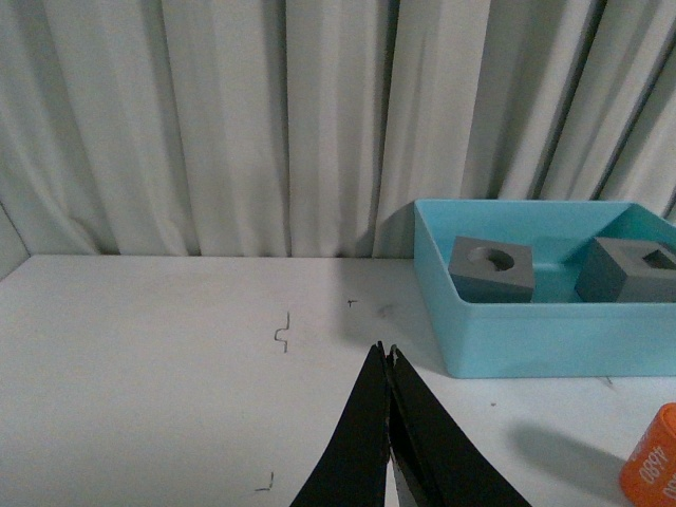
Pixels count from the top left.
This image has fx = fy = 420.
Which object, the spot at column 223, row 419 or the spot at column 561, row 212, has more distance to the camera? spot at column 561, row 212
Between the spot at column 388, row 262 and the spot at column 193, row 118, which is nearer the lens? spot at column 193, row 118
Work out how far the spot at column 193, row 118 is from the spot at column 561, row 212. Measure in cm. 49.9
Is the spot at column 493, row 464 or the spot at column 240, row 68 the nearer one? spot at column 493, row 464
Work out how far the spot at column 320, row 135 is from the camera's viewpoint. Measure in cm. 51.2
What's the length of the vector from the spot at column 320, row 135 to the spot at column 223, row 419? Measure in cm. 33.5
